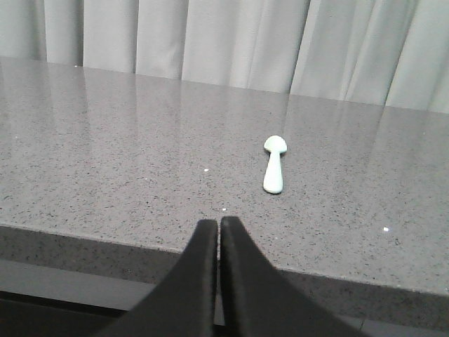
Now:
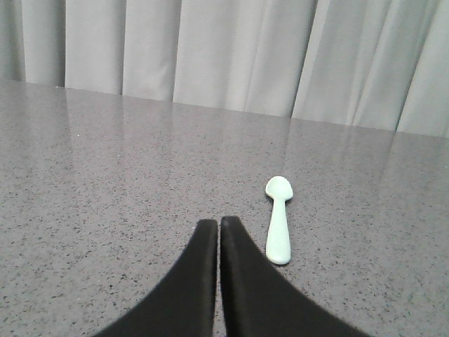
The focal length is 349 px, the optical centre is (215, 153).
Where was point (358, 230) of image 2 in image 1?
[339, 174]
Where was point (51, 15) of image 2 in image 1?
[70, 0]
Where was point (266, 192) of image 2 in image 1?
[264, 147]
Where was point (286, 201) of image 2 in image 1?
[281, 153]
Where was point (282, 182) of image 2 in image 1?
[278, 140]
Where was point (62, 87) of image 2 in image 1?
[80, 66]
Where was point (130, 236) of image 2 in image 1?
[156, 174]
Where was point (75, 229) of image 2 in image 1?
[113, 168]
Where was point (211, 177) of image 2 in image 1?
[218, 137]
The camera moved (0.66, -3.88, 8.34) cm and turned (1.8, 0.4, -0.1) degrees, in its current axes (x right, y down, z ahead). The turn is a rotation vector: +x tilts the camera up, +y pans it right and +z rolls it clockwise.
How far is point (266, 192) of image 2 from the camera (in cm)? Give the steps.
In image 1: (264, 147)
Lens distortion: small
Corrected for the turn = (264, 147) rotated by (-1.8, -0.4, 0.1) degrees = (262, 158)
Shift in y = 158 − 192 = -34 px
Pixels from centre = 158 − 153 = 5 px
Depth = (focal length × move down − pixels from centre × move ahead) ÷ shift = (349 × (-3.88) − 5 × 8.34) ÷ (-34) = (-1354.12 − 41.7) ÷ (-34) = -1395.82 ÷ (-34) = 41.1 cm
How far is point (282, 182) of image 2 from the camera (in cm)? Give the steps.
In image 1: (278, 140)
Lens distortion: small
Corrected for the turn = (278, 140) rotated by (-1.8, -0.4, 0.1) degrees = (275, 151)
Shift in y = 151 − 182 = -31 px
Pixels from centre = 151 − 153 = -2 px
Depth = (focal length × move down − pixels from centre × move ahead) ÷ shift = (349 × (-3.88) − (-2) × 8.34) ÷ (-31) = (-1354.12 − (-16.68)) ÷ (-31) = -1337.44 ÷ (-31) = 43.1 cm
